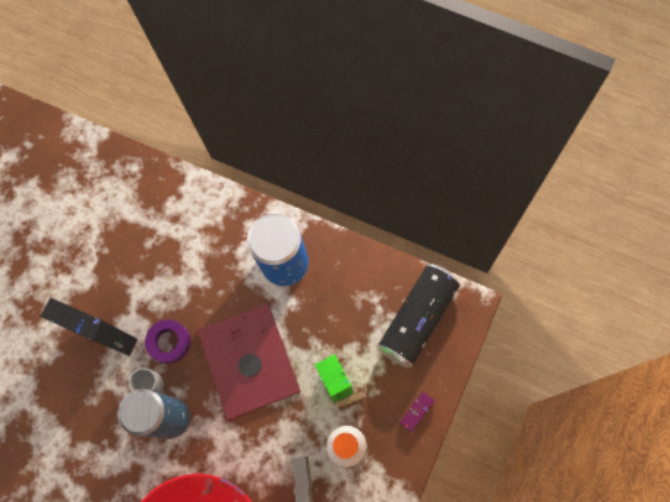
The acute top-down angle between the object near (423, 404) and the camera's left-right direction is 52°.
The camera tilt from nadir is 16°.
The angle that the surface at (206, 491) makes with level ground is 59°.
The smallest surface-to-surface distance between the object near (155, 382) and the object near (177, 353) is 0.014m.
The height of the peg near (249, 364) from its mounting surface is 0.006m.
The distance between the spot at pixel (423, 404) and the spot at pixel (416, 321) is 0.110m.
